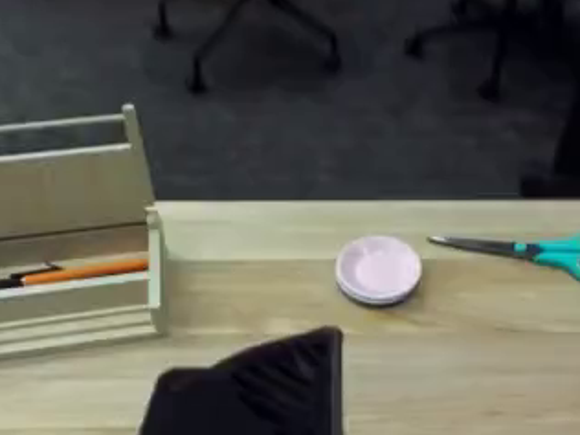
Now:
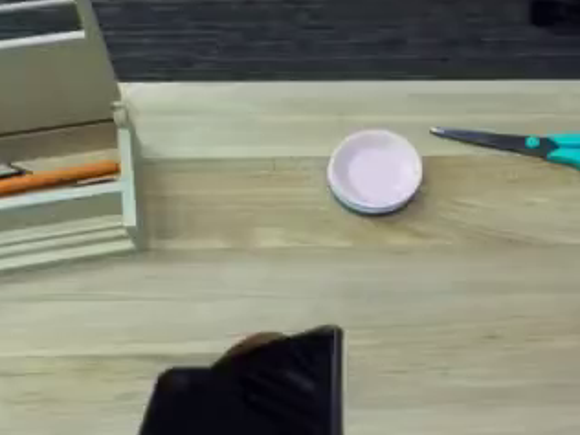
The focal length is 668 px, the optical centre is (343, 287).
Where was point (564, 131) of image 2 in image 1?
[548, 238]
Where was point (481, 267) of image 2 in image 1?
[479, 351]
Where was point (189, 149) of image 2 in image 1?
[211, 253]
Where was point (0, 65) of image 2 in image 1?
[55, 170]
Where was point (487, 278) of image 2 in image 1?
[485, 361]
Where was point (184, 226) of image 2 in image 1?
[203, 316]
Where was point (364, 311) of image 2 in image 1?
[369, 389]
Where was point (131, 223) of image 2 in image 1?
[155, 305]
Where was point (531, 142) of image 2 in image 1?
[519, 247]
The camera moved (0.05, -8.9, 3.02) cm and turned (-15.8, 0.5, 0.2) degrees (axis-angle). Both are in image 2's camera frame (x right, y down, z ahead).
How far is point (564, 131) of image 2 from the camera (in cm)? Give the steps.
Match in image 1: (548, 238)
Lens distortion: small
Corrected for the turn = (548, 238) rotated by (15.8, -0.5, -0.2) degrees = (553, 44)
Parallax in y = 44 - 131 = -87 px
Pixels from centre = 44 - 287 = -243 px
Depth = (focal length * move down - pixels from centre * move ahead) / parallax = (668 * (-8.9) - (-243) * 3.02) / (-87) = (-5945.2 - (-733.86)) / (-87) = -5211.34 / (-87) = 59.9 cm
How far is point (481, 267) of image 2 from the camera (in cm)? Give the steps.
Match in image 1: (479, 351)
Lens distortion: small
Corrected for the turn = (479, 351) rotated by (15.8, -0.5, -0.2) degrees = (474, 165)
Parallax in y = 165 - 267 = -102 px
Pixels from centre = 165 - 287 = -122 px
Depth = (focal length * move down - pixels from centre * move ahead) / parallax = (668 * (-8.9) - (-122) * 3.02) / (-102) = (-5945.2 - (-368.44)) / (-102) = -5576.76 / (-102) = 54.7 cm
